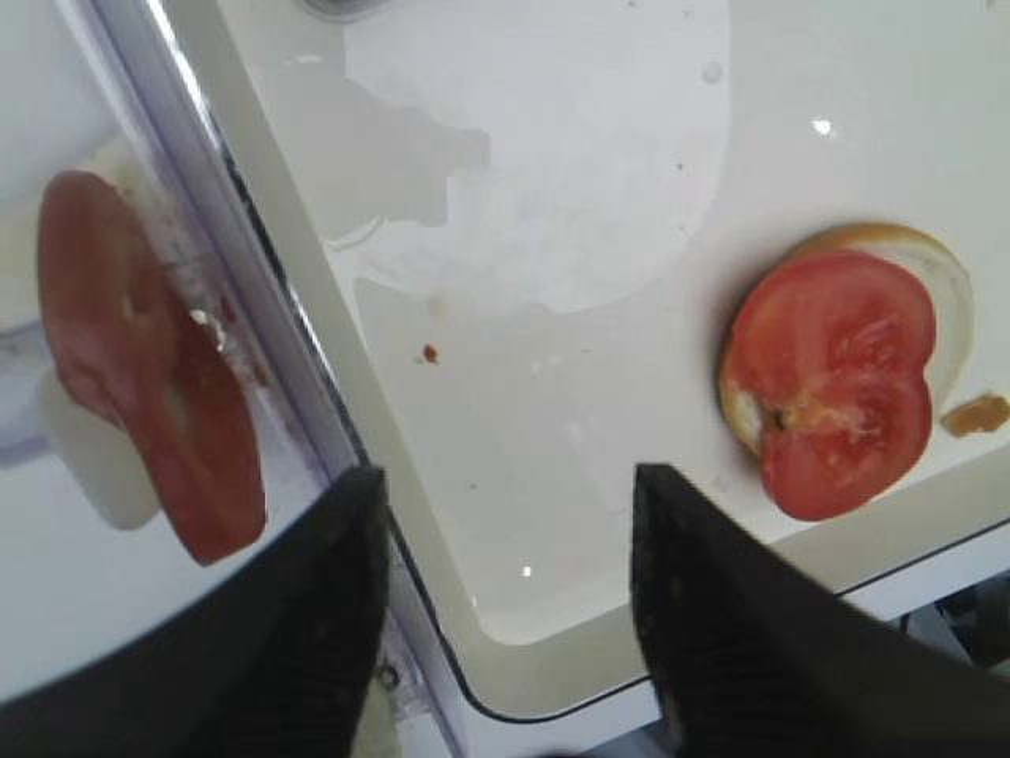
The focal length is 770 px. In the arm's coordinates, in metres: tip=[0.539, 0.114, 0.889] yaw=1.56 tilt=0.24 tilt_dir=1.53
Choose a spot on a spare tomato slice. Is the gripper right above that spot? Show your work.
Spare tomato slice: pixel (152, 405)
Where the gripper would land: (417, 302)
Gap right in the image ≈ -0.060 m
Gap up in the image ≈ 0.003 m
Image right, in the arm's axes = (cos(yaw), sin(yaw)) = (cos(1.56), sin(1.56)) = (0.011, 1.000)
Image up, in the arm's axes = (-sin(yaw), cos(yaw)) = (-1.000, 0.011)
Move = gap right * image right + gap up * image up = -0.060 * (0.011, 1.000) + 0.003 * (-1.000, 0.011) = (-0.004, -0.060) m
New position = tip + move = (0.539, 0.114) + (-0.004, -0.060) = (0.535, 0.054) m
Distance to move = sqrt((-0.004)^2 + (-0.060)^2) = 0.060 m
Lined up (within 0.02 m)? 0.060 >= 0.02, so no
